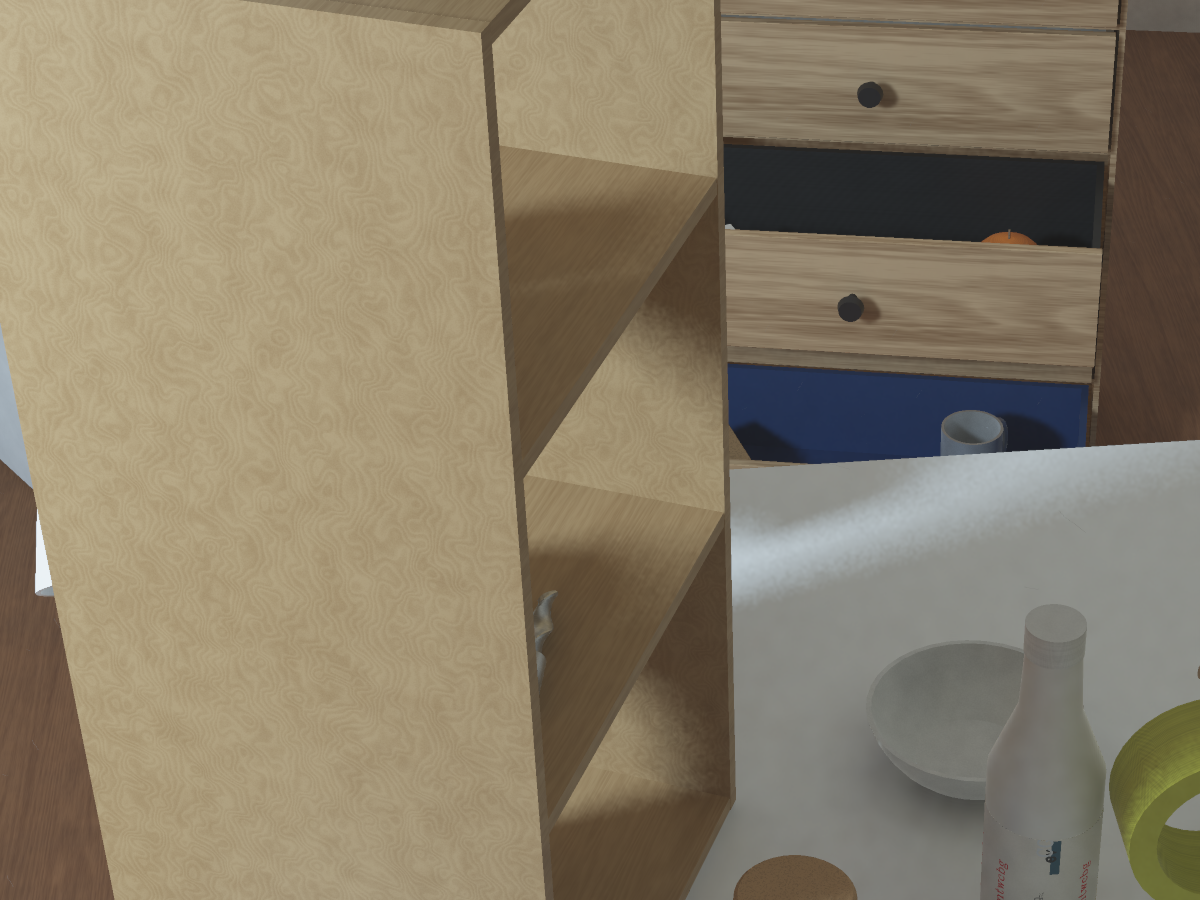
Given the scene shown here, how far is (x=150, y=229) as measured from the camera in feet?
3.755

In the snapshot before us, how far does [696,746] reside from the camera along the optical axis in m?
1.564

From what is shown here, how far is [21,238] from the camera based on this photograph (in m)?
1.174

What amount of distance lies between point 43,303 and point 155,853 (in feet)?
1.056

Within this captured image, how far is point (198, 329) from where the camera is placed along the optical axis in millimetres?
1166

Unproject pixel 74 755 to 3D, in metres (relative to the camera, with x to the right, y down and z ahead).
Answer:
(-0.549, 0.319, 2.880)

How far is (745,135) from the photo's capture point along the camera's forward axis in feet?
9.793

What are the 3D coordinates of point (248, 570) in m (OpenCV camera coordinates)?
(-0.158, 0.054, 1.237)

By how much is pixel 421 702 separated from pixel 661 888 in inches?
12.77

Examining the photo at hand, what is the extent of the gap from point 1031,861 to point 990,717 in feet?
0.784

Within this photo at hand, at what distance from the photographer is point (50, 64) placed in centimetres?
111.5

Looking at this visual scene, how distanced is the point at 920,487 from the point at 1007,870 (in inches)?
18.29

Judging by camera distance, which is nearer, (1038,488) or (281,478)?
(281,478)

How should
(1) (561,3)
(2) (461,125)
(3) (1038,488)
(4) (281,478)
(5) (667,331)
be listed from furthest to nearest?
(3) (1038,488), (5) (667,331), (1) (561,3), (4) (281,478), (2) (461,125)

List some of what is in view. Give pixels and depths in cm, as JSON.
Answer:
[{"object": "bottle", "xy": [1045, 774], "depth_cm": 137.1}]

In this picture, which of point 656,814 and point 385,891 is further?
point 656,814

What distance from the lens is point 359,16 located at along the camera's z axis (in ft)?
3.433

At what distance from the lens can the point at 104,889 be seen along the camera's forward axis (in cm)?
271.4
